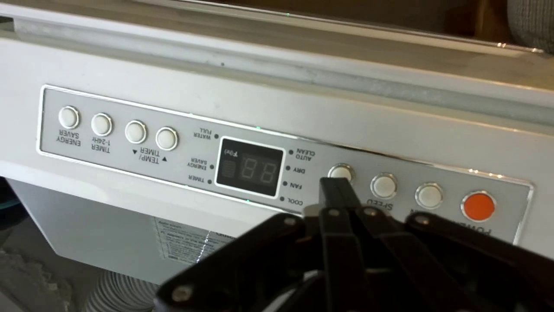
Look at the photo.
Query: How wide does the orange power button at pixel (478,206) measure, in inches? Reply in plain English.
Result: The estimated width of the orange power button at pixel (478,206) is 0.6 in.
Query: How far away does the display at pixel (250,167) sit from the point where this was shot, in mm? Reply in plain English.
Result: The distance between the lens and the display at pixel (250,167) is 202 mm.
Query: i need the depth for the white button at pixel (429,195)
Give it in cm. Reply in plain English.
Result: The camera is separated from the white button at pixel (429,195) by 18.4 cm.
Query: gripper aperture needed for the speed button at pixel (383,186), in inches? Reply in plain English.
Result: The estimated width of the speed button at pixel (383,186) is 0.6 in.
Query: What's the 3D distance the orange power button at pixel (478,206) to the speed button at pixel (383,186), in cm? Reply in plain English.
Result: The segment joining the orange power button at pixel (478,206) and the speed button at pixel (383,186) has a length of 5.3 cm.
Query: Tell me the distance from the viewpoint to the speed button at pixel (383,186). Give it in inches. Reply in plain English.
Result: The speed button at pixel (383,186) has a depth from the camera of 7.4 in.
